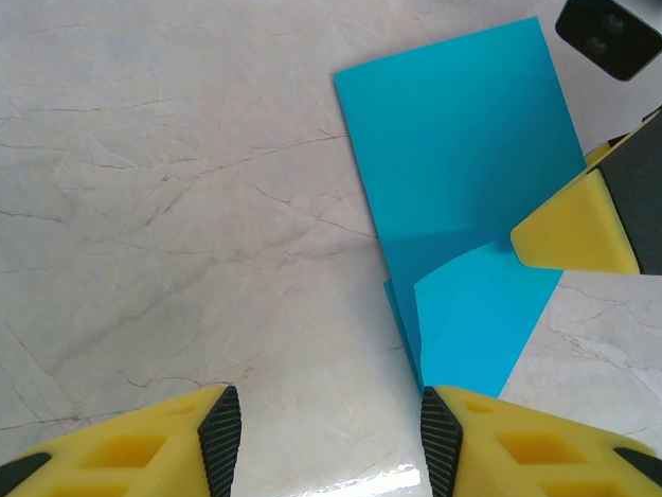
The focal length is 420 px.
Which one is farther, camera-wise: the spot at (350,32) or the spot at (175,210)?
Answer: the spot at (350,32)
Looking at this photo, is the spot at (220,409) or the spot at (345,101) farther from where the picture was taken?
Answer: the spot at (345,101)
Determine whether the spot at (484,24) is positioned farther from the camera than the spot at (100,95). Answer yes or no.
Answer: yes
